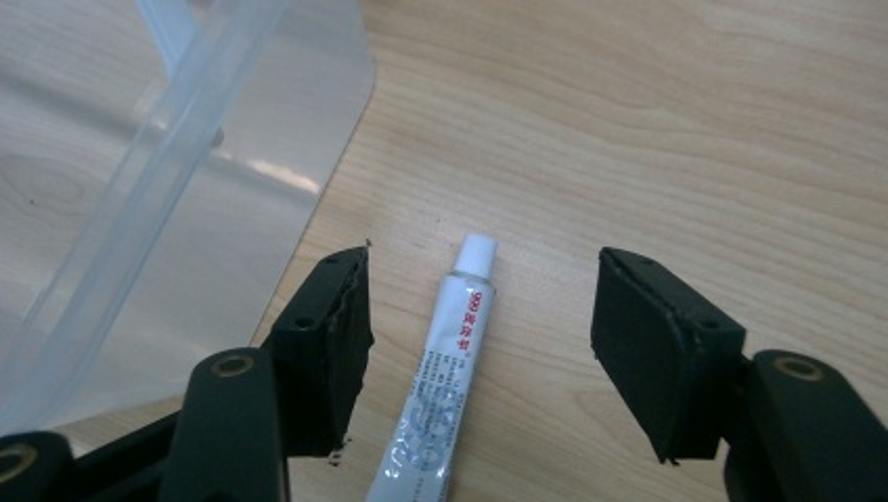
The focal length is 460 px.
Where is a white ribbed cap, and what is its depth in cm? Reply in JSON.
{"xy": [478, 245], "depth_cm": 18.2}
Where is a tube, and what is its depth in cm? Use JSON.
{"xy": [415, 465], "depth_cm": 16.4}
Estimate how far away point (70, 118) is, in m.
0.210
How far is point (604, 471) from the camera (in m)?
0.174
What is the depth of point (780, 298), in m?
0.186
